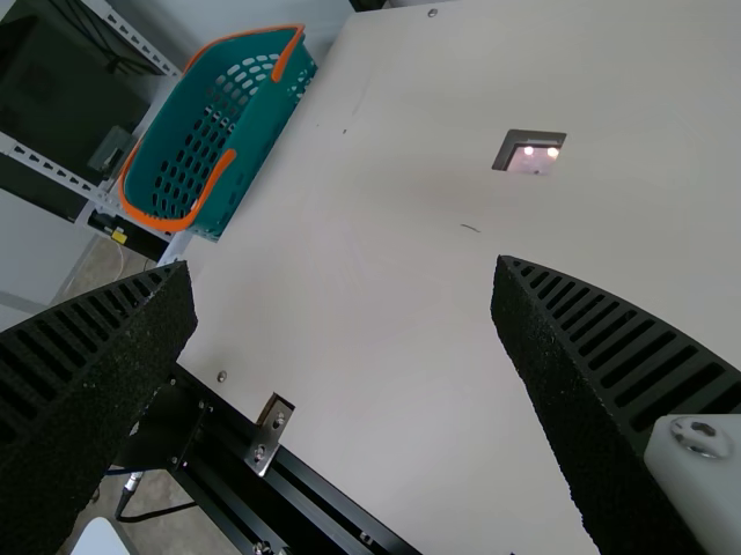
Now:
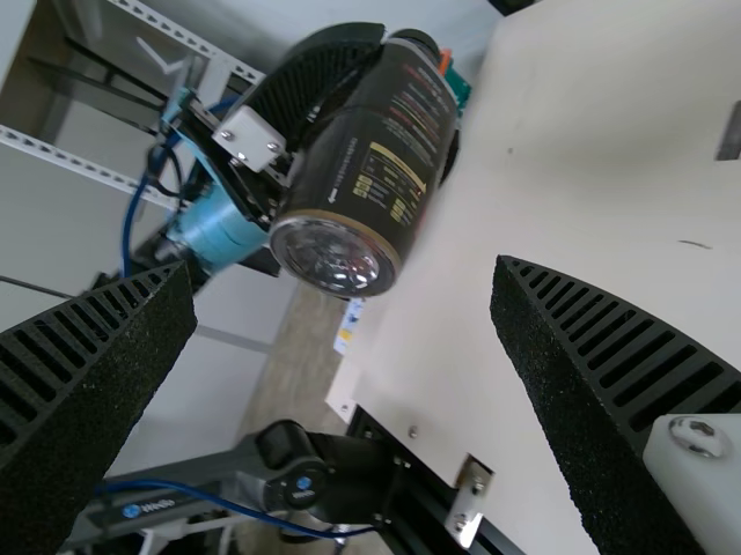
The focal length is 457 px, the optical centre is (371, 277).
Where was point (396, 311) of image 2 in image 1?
[216, 264]
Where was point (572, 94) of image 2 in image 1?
[401, 95]
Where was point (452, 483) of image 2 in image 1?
[255, 421]
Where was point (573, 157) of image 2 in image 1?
[395, 148]
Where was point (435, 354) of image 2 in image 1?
[252, 305]
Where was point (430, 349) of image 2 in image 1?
[247, 301]
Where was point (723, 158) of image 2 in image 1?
[497, 168]
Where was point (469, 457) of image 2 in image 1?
[274, 396]
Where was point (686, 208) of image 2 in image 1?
[468, 201]
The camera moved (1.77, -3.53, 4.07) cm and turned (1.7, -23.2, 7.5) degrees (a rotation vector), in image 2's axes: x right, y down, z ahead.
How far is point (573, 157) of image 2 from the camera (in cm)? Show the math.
In image 1: (395, 148)
Lens distortion: small
Corrected for the turn = (395, 148) rotated by (-1.7, 23.2, -7.5) degrees = (575, 135)
Parallax in y = 135 - 157 = -22 px
Pixels from centre = 135 - 277 = -142 px
Depth = (focal length · move down - pixels from centre · move ahead) / parallax = (457 · (-3.53) - (-142) · 4.07) / (-22) = (-1613.21 - (-577.94)) / (-22) = -1035.27 / (-22) = 47.1 cm
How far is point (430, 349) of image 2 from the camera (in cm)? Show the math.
In image 1: (247, 301)
Lens distortion: small
Corrected for the turn = (247, 301) rotated by (-1.7, 23.2, -7.5) degrees = (440, 318)
Parallax in y = 318 - 349 = -31 px
Pixels from centre = 318 - 277 = 41 px
Depth = (focal length · move down - pixels from centre · move ahead) / parallax = (457 · (-3.53) - 41 · 4.07) / (-31) = (-1613.21 - 166.87) / (-31) = -1780.08 / (-31) = 57.4 cm
